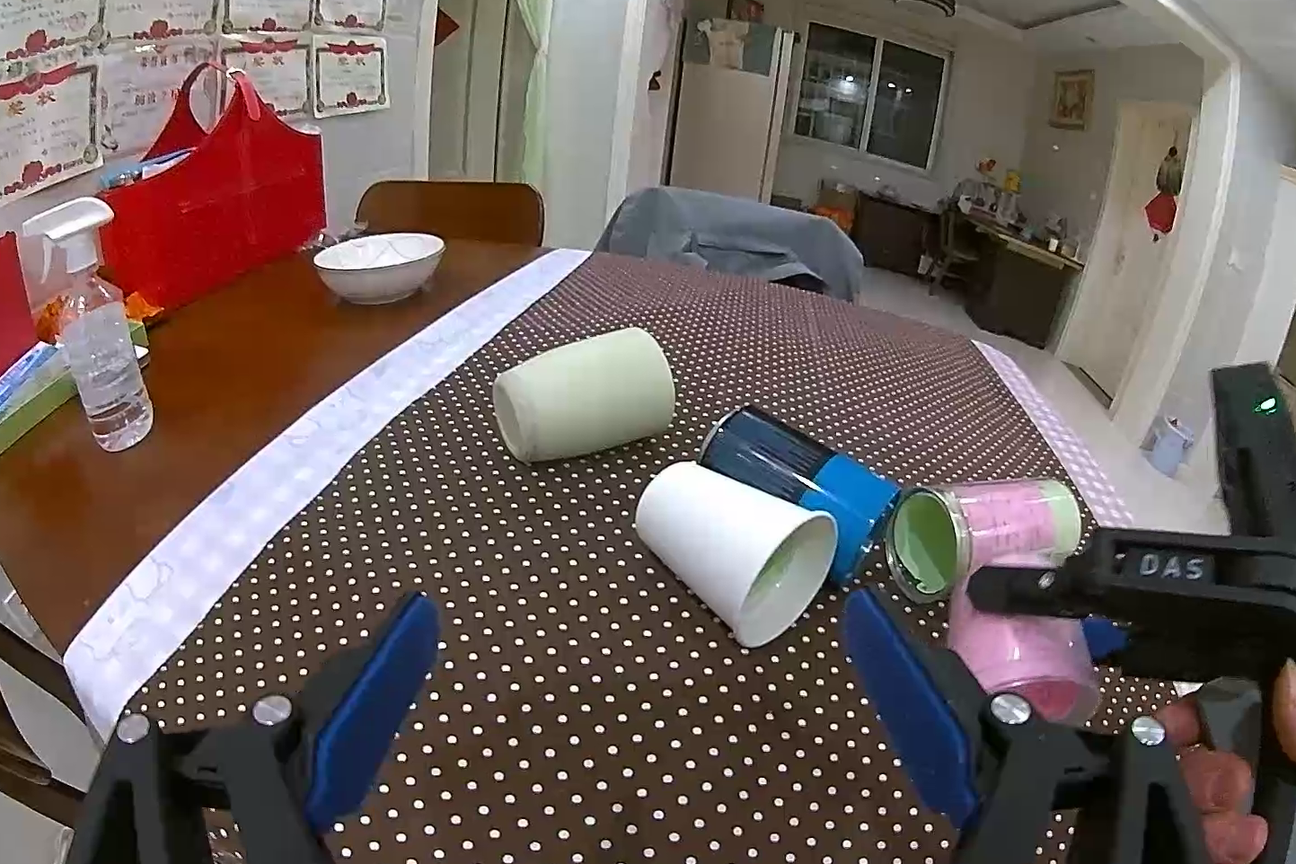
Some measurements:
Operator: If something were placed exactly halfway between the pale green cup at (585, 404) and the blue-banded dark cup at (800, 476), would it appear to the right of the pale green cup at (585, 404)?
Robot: yes
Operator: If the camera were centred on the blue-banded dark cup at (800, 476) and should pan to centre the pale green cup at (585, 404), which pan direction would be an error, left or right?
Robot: right
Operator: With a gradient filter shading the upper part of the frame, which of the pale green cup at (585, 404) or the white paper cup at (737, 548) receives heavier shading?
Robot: the pale green cup
